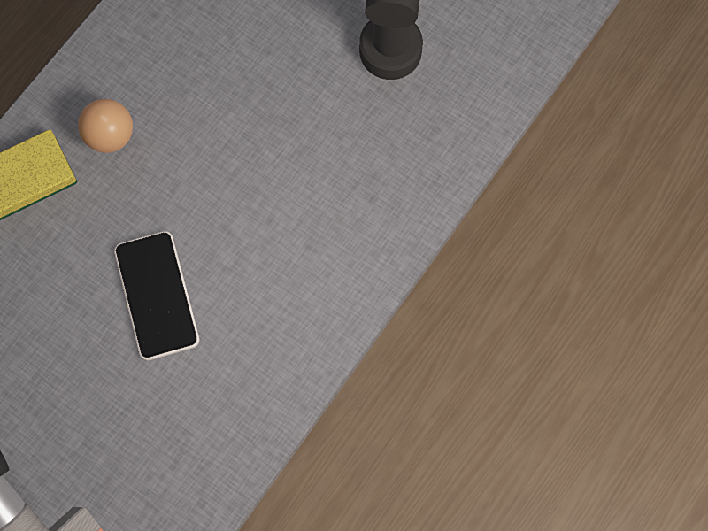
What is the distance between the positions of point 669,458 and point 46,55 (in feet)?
4.87

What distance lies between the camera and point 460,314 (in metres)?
2.32

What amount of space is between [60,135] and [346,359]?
46.4cm

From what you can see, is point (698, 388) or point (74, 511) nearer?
point (74, 511)

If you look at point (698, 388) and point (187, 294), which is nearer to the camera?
point (187, 294)

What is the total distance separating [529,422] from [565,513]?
0.18 meters

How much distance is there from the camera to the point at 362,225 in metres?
1.48

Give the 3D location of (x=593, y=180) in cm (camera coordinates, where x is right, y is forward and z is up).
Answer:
(48.0, 239.9, 16.9)

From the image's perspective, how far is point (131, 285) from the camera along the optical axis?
4.766 feet

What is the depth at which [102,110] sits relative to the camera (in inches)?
57.29

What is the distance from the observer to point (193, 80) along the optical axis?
153.8cm

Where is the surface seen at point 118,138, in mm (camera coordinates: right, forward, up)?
(-288, 1464, 155)

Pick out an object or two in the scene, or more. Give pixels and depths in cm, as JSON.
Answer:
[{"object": "phone", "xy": [156, 296], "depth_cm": 144.9}]

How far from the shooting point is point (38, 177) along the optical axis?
1474 millimetres

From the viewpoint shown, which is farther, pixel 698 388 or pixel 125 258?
pixel 698 388

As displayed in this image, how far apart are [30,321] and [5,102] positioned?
1.13 m

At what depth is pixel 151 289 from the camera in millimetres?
1451

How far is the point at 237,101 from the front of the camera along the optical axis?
1530mm
